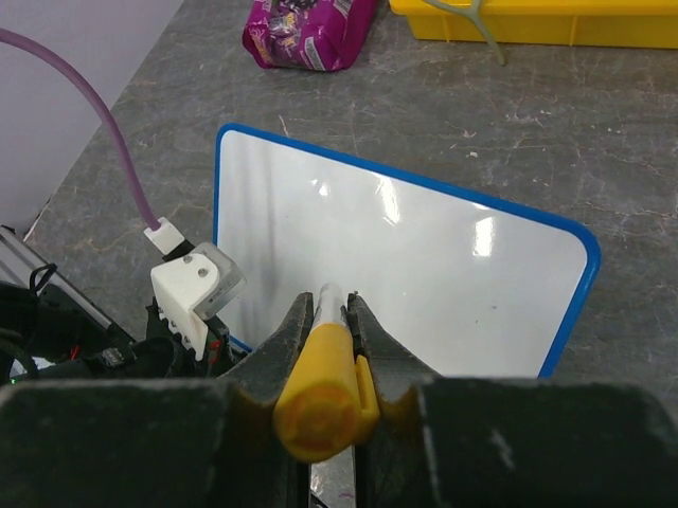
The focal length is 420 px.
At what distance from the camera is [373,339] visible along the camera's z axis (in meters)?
0.102

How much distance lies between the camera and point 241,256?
1.226 ft

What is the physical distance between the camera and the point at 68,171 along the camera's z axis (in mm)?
738

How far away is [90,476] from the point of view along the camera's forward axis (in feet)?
0.099

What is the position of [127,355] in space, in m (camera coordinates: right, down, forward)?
(-0.142, 0.068, 0.279)

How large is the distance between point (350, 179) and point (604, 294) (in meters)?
0.222

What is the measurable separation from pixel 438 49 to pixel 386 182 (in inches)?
10.57

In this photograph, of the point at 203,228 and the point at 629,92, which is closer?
the point at 629,92

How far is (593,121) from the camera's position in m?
0.375

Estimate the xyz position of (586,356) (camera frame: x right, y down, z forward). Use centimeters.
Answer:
(19.2, 7.8, 31.7)

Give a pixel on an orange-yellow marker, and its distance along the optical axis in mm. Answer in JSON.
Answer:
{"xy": [318, 365], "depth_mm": 74}

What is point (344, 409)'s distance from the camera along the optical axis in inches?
2.59

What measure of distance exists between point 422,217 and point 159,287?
7.39 inches

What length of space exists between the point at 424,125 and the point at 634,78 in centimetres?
19.2

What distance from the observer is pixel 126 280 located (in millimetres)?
538

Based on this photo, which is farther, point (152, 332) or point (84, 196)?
point (84, 196)

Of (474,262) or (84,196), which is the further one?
(84,196)

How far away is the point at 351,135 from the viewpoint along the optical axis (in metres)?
0.476
